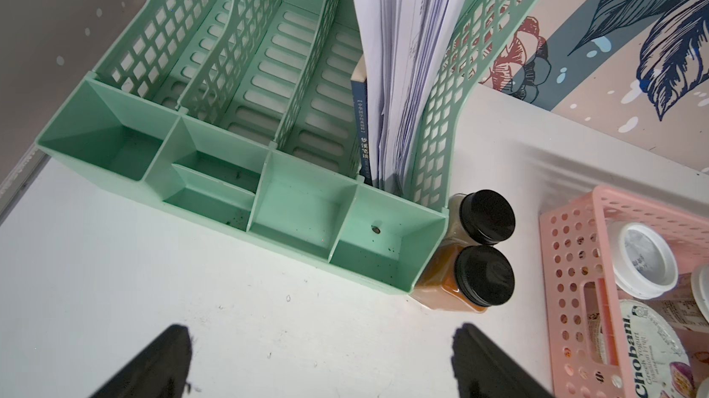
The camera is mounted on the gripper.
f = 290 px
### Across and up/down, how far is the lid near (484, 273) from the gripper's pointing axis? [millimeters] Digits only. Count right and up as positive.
+124, -75

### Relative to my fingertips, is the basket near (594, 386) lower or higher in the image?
Lower.

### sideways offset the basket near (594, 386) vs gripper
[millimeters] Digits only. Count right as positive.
+247

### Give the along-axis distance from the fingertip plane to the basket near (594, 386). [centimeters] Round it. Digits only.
9

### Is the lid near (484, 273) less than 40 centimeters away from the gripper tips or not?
Yes.

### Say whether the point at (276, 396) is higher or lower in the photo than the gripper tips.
Lower.

